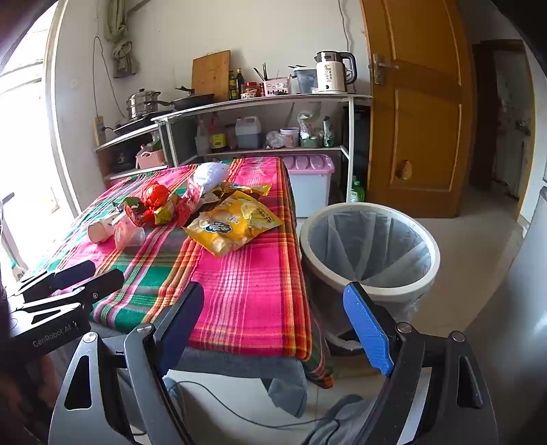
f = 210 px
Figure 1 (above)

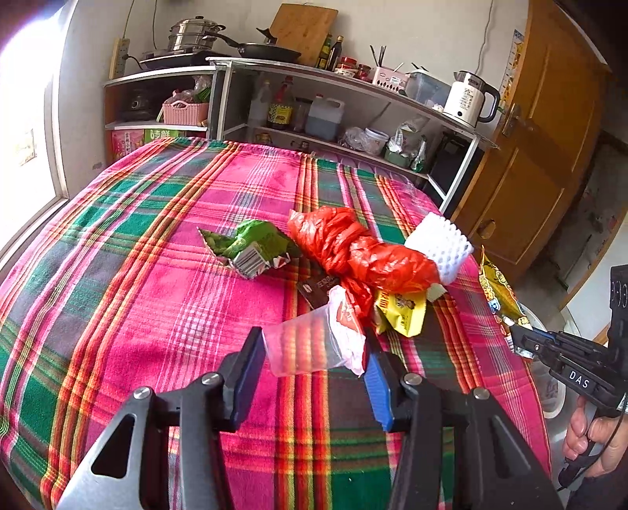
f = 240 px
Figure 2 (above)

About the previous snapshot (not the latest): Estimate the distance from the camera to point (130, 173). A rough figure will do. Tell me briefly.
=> Estimated at 47 inches.
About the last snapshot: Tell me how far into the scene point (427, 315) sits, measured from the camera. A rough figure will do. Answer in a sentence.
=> It's about 8 inches away.
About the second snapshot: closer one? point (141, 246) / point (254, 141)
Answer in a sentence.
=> Point (141, 246) is the nearer one.
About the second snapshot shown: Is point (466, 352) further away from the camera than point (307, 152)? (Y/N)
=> N
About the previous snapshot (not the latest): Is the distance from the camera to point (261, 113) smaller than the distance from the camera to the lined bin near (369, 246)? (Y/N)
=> N
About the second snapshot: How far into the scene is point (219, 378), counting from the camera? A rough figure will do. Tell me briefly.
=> Around 3 inches.
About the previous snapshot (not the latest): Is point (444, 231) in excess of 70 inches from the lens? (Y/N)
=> N
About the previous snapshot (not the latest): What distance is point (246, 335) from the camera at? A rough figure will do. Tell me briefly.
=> About 6 inches from the camera.
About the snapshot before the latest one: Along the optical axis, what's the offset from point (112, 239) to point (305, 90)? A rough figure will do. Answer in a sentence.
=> It's 28 inches deeper.
